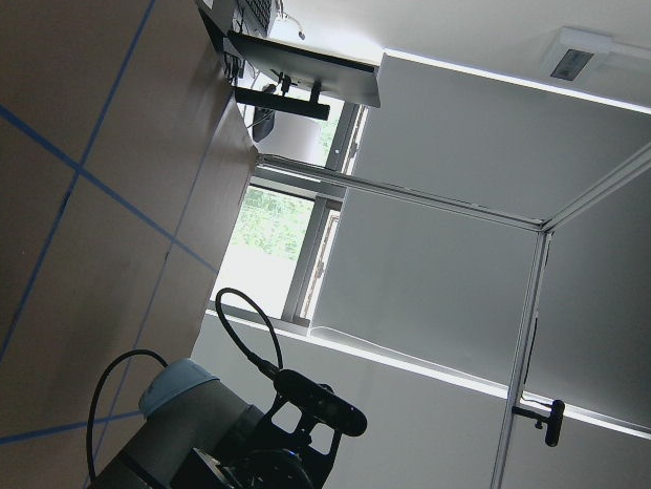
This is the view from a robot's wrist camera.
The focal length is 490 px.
Seen from the camera, point (374, 474) lies at a depth of 7.6 ft.
The range from the camera to point (297, 299) is 9.4 ft.
The estimated depth of point (599, 437) from the camera is 7.7 ft.
The distance between the lens and point (307, 320) is 9.3 ft.
The picture puts point (161, 325) at a depth of 3.7 ft.
